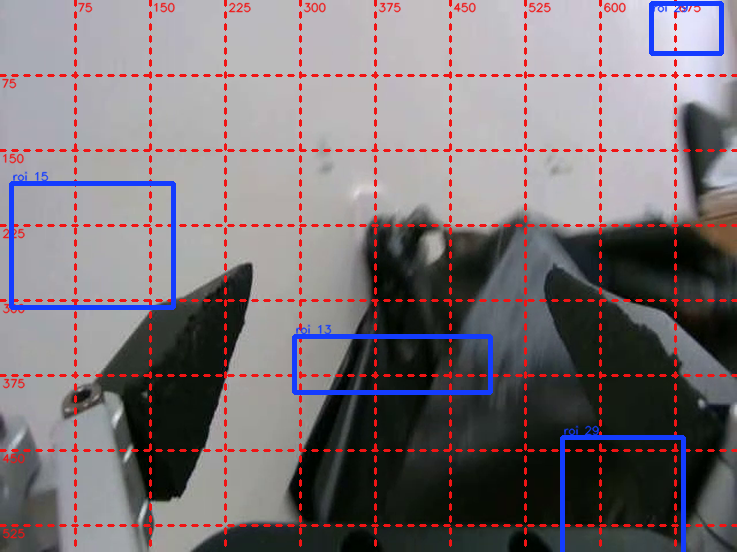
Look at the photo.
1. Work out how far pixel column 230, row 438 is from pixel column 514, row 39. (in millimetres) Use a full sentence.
Going straight from pixel column 230, row 438 to pixel column 514, row 39 covers 740 millimeters.
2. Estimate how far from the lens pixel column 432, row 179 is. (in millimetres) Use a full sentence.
In this image, the depth of pixel column 432, row 179 is roughly 518 millimeters.
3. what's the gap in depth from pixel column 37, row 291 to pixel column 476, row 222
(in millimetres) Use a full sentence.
In this image, pixel column 476, row 222 is behind pixel column 37, row 291 by roughly 329 millimeters.
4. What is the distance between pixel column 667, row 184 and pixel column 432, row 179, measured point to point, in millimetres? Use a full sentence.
A straight line from pixel column 667, row 184 to pixel column 432, row 179 would be 1305 millimeters long.
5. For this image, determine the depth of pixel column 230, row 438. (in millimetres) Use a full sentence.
Pixel column 230, row 438 has a depth from the camera of 309 millimeters.
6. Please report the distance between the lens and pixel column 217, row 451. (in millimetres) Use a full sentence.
From the viewpoint of this photo, pixel column 217, row 451 is 302 millimeters away.
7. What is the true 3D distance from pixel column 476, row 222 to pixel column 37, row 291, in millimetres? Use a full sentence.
The direct distance between pixel column 476, row 222 and pixel column 37, row 291 works out to 512 millimeters.
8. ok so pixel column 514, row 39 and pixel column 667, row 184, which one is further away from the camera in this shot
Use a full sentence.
Seen from the camera, of pixel column 514, row 39 and pixel column 667, row 184 the further one is pixel column 667, row 184.
